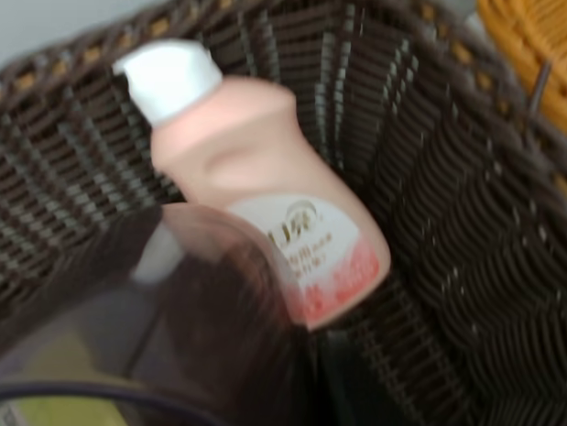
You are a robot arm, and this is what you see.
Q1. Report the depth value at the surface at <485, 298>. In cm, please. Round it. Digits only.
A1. 22

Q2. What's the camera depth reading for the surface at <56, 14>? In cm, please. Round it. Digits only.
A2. 28

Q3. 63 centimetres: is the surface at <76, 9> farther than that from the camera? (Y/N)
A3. N

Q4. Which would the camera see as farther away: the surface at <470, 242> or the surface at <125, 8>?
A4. surface at <125, 8>

